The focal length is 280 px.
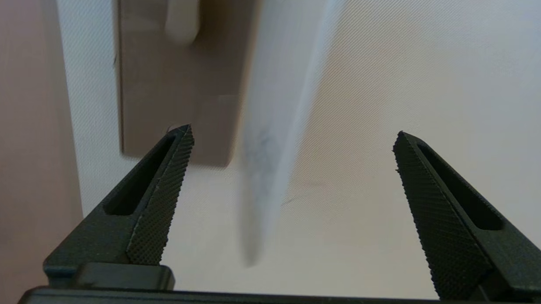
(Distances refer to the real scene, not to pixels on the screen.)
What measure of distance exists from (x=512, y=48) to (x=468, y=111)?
44 mm

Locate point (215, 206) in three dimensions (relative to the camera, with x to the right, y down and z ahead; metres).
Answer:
(-0.045, 0.044, 0.229)

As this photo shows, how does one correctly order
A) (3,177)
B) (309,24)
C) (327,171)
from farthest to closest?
(3,177)
(327,171)
(309,24)

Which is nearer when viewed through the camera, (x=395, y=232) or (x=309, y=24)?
(x=309, y=24)

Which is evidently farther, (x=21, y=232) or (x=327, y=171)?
(x=21, y=232)

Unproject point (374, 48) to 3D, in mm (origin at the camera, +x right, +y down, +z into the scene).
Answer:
(63, -63, 171)

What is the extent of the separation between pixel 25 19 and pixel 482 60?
0.340m

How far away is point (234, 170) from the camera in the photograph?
215 mm

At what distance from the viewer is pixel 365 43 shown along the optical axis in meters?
0.170

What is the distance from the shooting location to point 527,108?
197 mm

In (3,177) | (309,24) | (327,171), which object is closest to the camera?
(309,24)

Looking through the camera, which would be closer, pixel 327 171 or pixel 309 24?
pixel 309 24

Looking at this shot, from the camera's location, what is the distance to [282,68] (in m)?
0.178

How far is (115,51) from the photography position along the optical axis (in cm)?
17.1

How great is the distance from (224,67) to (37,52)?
0.609 feet

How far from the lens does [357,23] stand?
0.164 meters

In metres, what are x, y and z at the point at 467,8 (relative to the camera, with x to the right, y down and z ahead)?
(0.114, -0.084, 0.164)

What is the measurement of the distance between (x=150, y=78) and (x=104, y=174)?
9.7cm

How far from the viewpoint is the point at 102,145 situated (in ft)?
0.691

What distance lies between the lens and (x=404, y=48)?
17.2 cm

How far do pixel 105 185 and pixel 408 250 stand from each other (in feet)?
0.883

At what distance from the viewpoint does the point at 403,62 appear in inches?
6.93

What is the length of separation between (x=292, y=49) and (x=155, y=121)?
0.102 metres
